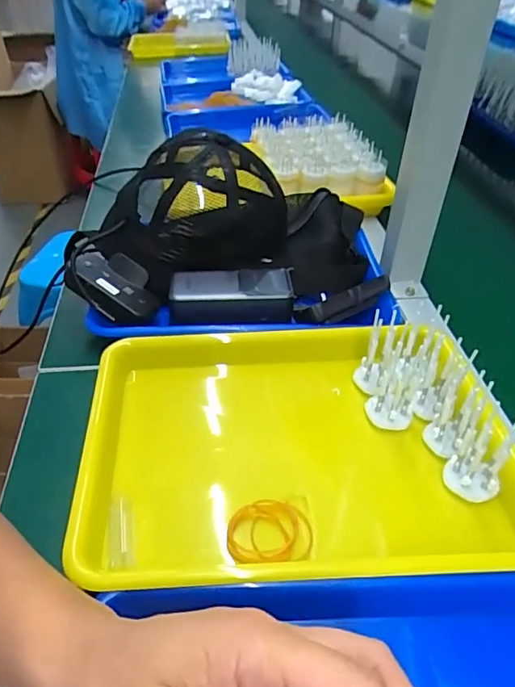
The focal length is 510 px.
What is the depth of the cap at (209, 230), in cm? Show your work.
Edge pixels: (258, 157), (148, 288)
Actual span ~ 20.7 cm
Apparent span = sqrt((258 - 148)**2 + (288 - 157)**2) = 171 px
Depth = focal length * actual span / apparent span = 510 * 20.7 / 171 = 61.7 cm
